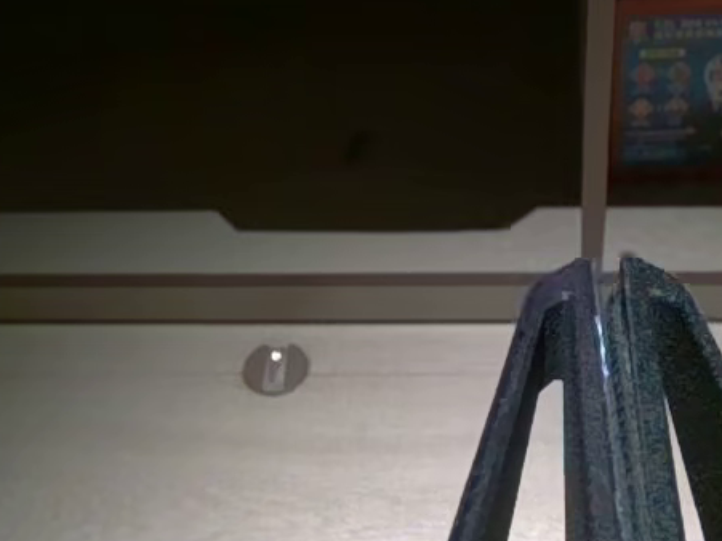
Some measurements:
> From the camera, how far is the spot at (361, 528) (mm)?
833
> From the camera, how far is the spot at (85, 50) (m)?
1.124
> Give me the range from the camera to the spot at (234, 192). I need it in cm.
98.2
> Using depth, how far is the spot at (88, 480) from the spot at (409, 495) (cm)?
26.9
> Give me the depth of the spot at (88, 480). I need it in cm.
90.0
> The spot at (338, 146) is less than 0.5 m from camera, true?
nope
